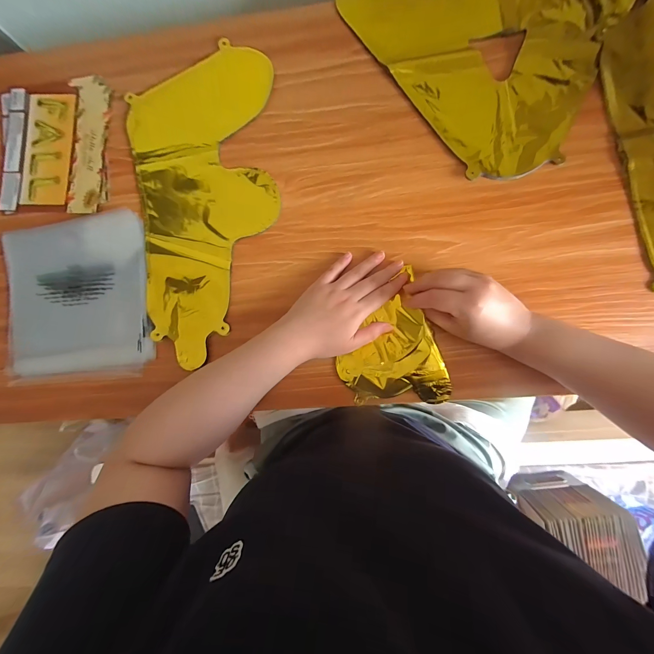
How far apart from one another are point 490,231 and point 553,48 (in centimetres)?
24.7

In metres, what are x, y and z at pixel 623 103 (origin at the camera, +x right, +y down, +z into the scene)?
(0.367, -0.277, 0.342)

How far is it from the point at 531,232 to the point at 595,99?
185mm

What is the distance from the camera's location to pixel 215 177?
0.382 m

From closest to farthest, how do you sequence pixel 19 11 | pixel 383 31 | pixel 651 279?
pixel 651 279 < pixel 383 31 < pixel 19 11

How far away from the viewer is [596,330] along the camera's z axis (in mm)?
337

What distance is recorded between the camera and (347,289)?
340mm

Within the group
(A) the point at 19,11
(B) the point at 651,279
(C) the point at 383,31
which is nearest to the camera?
(B) the point at 651,279

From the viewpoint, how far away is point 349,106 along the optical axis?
378mm

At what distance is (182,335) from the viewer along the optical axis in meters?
0.371

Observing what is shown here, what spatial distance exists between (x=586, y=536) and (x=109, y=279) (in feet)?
2.893

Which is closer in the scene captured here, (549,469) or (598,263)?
(598,263)

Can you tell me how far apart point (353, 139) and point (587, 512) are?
0.745 metres

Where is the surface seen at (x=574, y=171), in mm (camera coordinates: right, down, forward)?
(307, -193, 342)

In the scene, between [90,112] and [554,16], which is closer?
[554,16]

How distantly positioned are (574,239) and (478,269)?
0.122 meters

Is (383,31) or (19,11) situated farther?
(19,11)

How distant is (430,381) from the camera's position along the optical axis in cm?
33.6

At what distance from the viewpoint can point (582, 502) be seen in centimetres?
52.8

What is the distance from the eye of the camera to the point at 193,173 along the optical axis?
390 millimetres

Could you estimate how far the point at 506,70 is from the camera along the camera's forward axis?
1.166 feet

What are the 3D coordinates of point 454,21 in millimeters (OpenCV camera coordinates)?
(168, -401, 362)

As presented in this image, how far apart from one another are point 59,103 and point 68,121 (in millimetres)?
35
